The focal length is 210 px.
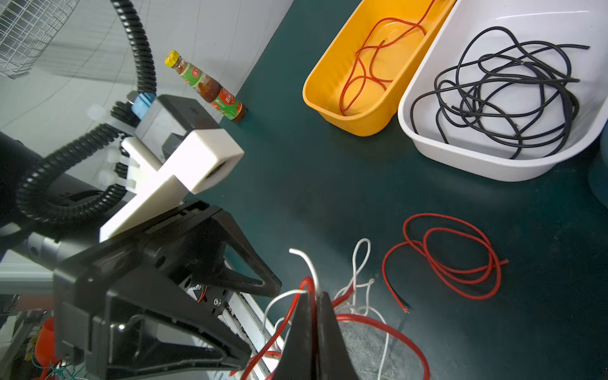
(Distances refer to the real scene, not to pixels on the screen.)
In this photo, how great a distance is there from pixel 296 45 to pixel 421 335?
63.2cm

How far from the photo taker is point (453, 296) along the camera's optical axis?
22.1 centimetres

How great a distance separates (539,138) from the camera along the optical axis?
22.9 cm

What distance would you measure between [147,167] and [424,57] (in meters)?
0.308

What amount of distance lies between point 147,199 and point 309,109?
372 mm

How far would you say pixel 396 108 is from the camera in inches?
12.47

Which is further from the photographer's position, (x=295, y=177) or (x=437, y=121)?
(x=295, y=177)

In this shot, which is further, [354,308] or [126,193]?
[354,308]

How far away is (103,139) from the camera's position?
0.364ft

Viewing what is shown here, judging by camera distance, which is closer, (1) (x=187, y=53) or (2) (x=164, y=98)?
(2) (x=164, y=98)

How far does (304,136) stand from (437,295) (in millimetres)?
318

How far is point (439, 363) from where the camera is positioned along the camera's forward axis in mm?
208

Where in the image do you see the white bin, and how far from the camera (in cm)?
(493, 167), 20.6 cm

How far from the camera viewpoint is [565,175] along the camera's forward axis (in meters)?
0.211

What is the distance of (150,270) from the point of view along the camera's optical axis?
0.121 m

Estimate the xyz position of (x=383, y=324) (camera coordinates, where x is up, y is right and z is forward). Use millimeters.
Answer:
(-146, 75, 236)

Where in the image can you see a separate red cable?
(454, 256)

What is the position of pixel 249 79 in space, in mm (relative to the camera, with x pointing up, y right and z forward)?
(293, -199, 643)

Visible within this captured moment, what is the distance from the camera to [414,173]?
0.288 m
